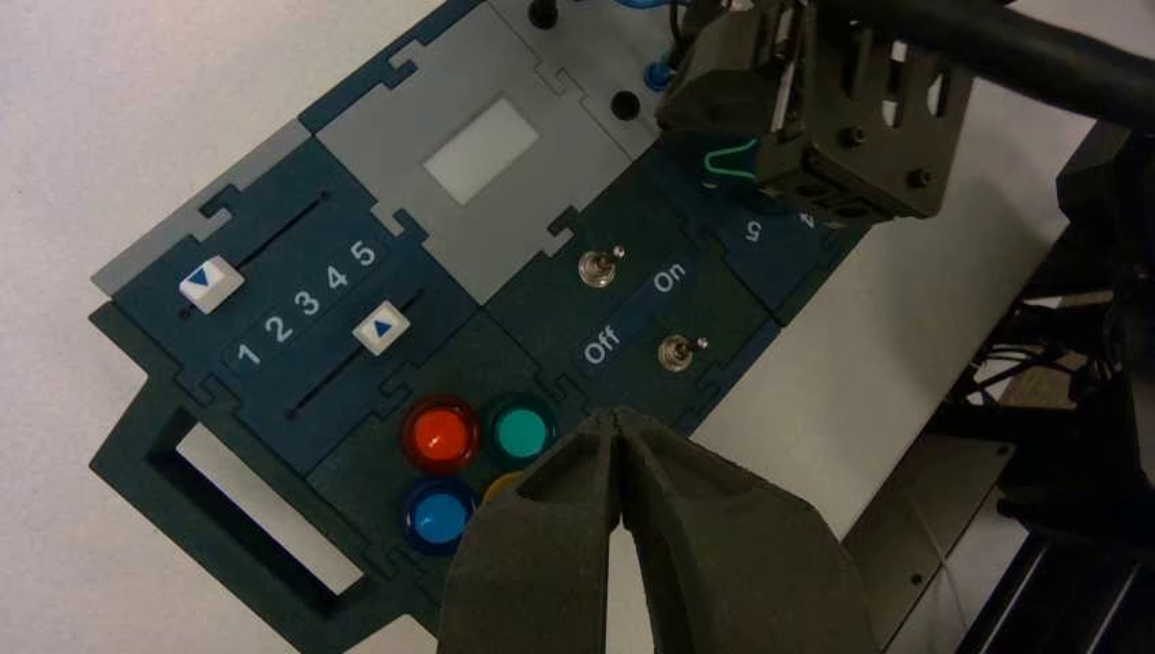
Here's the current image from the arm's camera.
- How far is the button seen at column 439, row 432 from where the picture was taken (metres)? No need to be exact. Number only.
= 0.24
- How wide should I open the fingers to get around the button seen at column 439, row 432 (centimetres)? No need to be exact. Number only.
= 3
